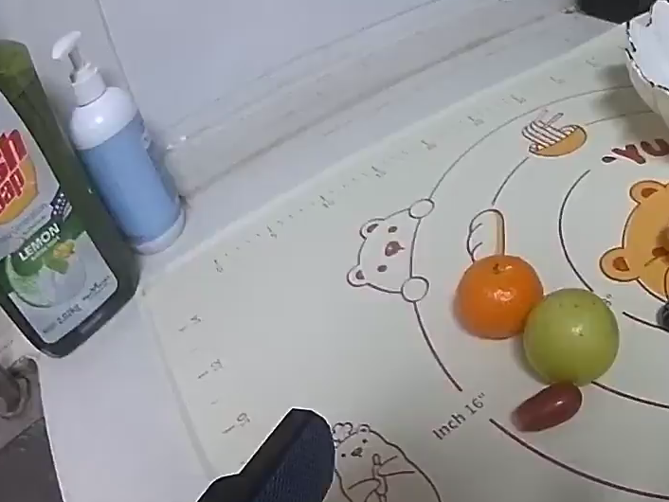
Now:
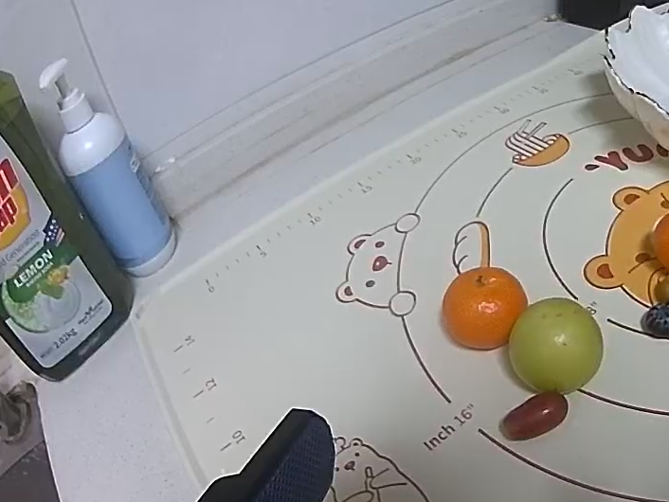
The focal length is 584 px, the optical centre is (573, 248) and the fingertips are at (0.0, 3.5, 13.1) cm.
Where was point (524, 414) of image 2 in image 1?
[537, 405]
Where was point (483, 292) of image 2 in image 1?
[499, 280]
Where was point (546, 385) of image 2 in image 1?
[561, 375]
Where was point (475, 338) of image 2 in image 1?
[488, 326]
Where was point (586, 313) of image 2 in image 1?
[602, 304]
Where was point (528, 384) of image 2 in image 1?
[541, 374]
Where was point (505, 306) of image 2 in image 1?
[520, 295]
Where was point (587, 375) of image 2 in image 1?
[602, 367]
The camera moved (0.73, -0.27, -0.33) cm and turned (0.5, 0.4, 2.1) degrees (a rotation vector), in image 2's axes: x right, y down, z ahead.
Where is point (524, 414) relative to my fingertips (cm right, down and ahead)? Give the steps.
In image 1: (537, 405)
Lens distortion: small
Corrected for the turn = (537, 405) rotated by (-0.5, -0.4, -2.1) degrees = (539, 412)
Parallax in x = 539 - 524 = 15 px
Pixels from centre = 539 - 573 = -34 px
Depth = (focal length · move right - pixels from centre · move ahead) / parallax = (584 · 0.73 - (-34) · (-0.33)) / 15 = (426.32 - 11.22) / 15 = 415.1 / 15 = 27.7 cm
Right of the camera ≈ -2.4 cm
Down from the camera ≈ 8.1 cm
From the fingertips = (right, down, depth) - fingertips = (-2.4, 8.1, 27.7) - (0.0, 3.5, 13.1) = (-2.4, 4.6, 14.6) cm
Between the fingers? no
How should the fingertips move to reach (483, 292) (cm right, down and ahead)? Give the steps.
In image 1: (499, 280)
Lens distortion: small
Corrected for the turn = (499, 280) rotated by (-0.5, -0.4, -2.1) degrees = (496, 288)
Parallax in x = 496 - 483 = 13 px
Pixels from centre = 496 - 573 = -77 px
Depth = (focal length · move right - pixels from centre · move ahead) / parallax = (584 · 0.73 - (-77) · (-0.33)) / 13 = (426.32 - 25.41) / 13 = 400.91 / 13 = 30.8 cm
Right of the camera = (x - centre x) · depth / focal length = (483 - 573) · 30.8 / 584 = -4.7 cm
Down from the camera = (y - centre y) · depth / focal length = (292 - 248) · 30.8 / 584 = 2.3 cm
From the fingertips = (right, down, depth) - fingertips = (-4.7, 2.3, 30.8) - (0.0, 3.5, 13.1) = (-4.7, -1.2, 17.7) cm
Between the fingers? no
